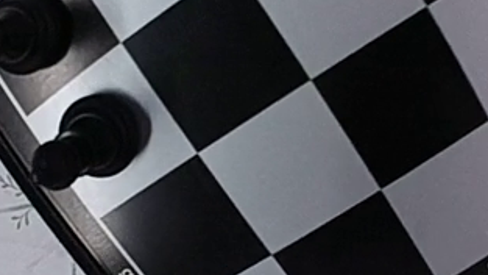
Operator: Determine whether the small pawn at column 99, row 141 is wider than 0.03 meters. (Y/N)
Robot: N
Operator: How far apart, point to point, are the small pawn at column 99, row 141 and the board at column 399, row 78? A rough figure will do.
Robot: 0.07 meters
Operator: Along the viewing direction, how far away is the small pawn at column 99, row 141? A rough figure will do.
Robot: 0.11 meters
